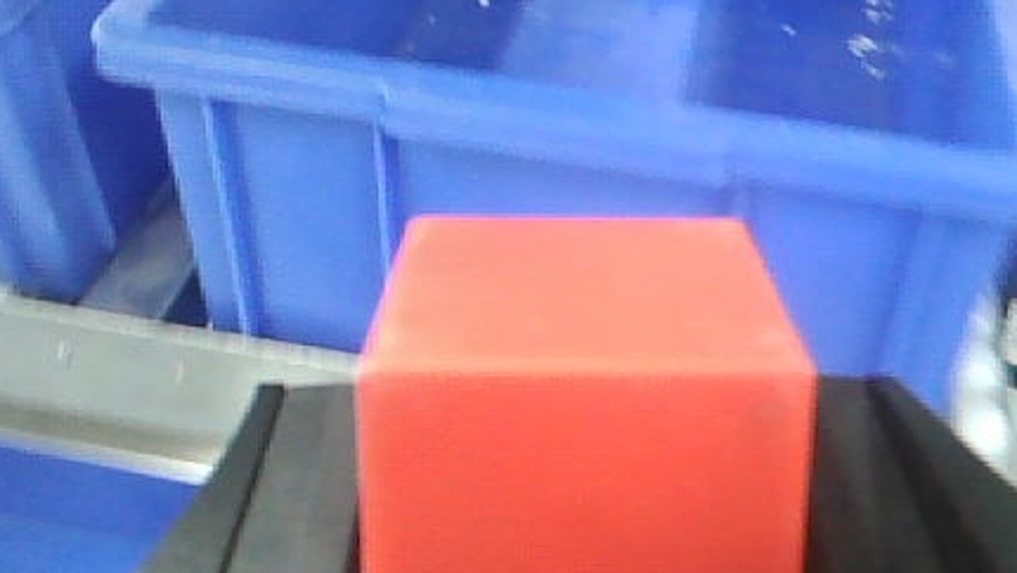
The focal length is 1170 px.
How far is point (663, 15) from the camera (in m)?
0.815
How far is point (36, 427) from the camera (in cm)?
57.7
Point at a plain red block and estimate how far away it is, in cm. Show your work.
Pixel: (585, 396)
Opposite edges: (363, 481), (807, 481)
Apparent size = 807 − 363 = 444 px
Real size ≈ 3.1 cm
Depth = focal length × real size ÷ apparent size = 1170 × 3.1 ÷ 444 = 8.2 cm
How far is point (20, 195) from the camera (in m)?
0.512
